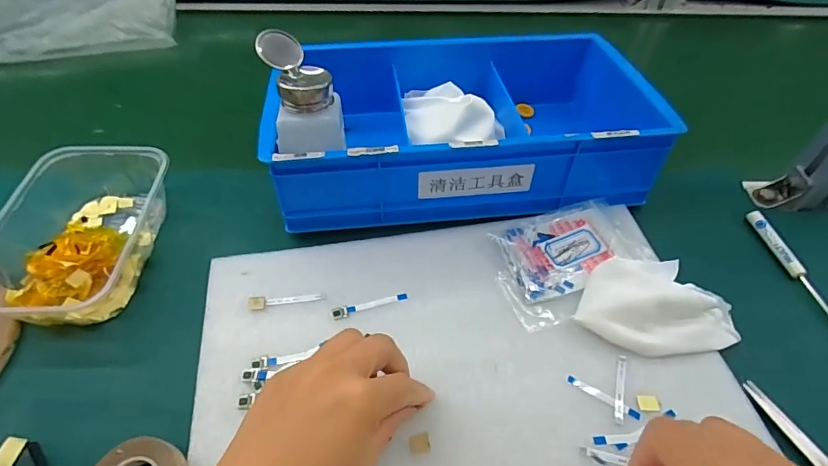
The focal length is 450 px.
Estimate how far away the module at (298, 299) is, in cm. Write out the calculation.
Opposite edges: (247, 303), (322, 299)
Real size ≈ 6.0 cm
Size in pixels = sqrt((322 - 247)^2 + (303 - 299)^2) = 75 px
Distance from the camera = focal length * real size / size in pixels = 450 * 6.0 / 75 = 36.0 cm
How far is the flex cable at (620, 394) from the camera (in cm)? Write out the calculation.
Opposite edges: (621, 355), (619, 424)
Real size ≈ 4.9 cm
Size in pixels = sqrt((621 - 619)^2 + (424 - 355)^2) = 69 px
Distance from the camera = focal length * real size / size in pixels = 450 * 4.9 / 69 = 32.0 cm
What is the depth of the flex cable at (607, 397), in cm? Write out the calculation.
Opposite edges: (566, 377), (641, 417)
Real size ≈ 5.9 cm
Size in pixels = sqrt((641 - 566)^2 + (417 - 377)^2) = 85 px
Distance from the camera = focal length * real size / size in pixels = 450 * 5.9 / 85 = 31.2 cm
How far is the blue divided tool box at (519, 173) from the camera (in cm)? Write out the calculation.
Opposite edges: (257, 157), (685, 122)
Real size ≈ 42.8 cm
Size in pixels = sqrt((685 - 257)^2 + (157 - 122)^2) = 429 px
Distance from the camera = focal length * real size / size in pixels = 450 * 42.8 / 429 = 44.9 cm
